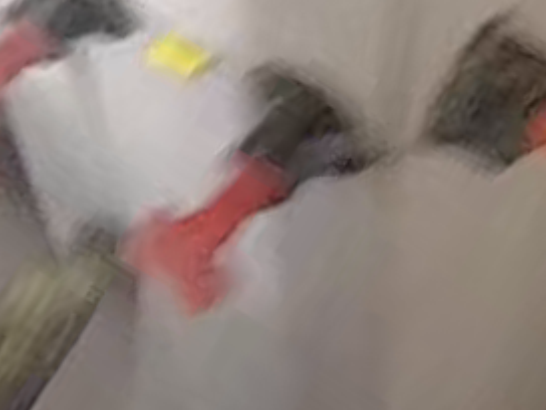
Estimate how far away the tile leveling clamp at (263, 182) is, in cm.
27.0
